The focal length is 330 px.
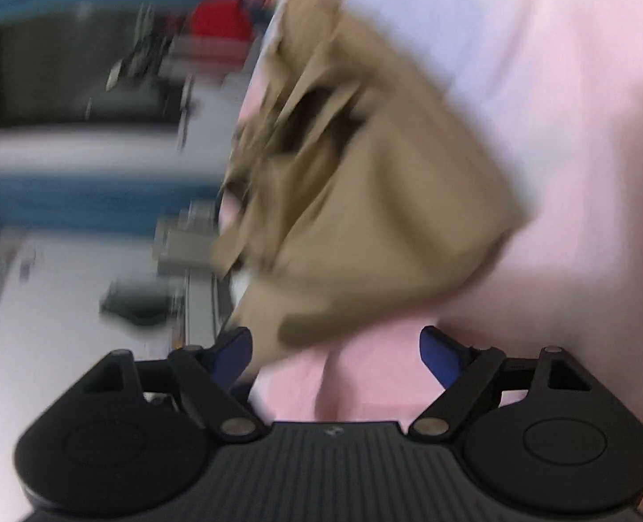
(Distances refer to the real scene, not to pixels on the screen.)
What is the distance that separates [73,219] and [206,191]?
966 millimetres

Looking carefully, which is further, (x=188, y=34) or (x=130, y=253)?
(x=130, y=253)

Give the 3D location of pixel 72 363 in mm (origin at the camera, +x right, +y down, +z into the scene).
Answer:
(-1344, 557, 1332)

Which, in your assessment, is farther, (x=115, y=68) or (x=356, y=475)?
(x=115, y=68)

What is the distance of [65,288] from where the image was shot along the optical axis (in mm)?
1576

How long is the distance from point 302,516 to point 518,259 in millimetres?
113

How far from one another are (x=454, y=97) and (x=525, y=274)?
90 millimetres

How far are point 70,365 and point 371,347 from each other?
1.851 metres

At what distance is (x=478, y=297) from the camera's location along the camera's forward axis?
0.422 ft

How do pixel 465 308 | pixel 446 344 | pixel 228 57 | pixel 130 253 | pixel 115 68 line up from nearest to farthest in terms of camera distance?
pixel 446 344, pixel 465 308, pixel 115 68, pixel 228 57, pixel 130 253

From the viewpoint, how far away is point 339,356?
0.243m

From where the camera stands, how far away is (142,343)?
157.2cm

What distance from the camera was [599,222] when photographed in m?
0.077

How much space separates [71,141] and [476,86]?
2162 mm

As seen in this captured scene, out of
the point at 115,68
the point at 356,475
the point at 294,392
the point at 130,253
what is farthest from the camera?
the point at 130,253

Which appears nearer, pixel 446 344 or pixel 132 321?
pixel 446 344

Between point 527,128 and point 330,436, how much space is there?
12.2cm

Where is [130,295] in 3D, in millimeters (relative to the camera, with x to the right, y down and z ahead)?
(-1137, 210, 1719)

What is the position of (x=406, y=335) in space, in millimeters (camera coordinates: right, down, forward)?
(46, 41, 172)

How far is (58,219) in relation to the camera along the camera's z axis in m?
1.667

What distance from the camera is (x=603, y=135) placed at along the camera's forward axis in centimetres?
7.1

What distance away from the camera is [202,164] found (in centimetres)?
184.4

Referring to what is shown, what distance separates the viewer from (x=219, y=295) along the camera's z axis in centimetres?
152.2
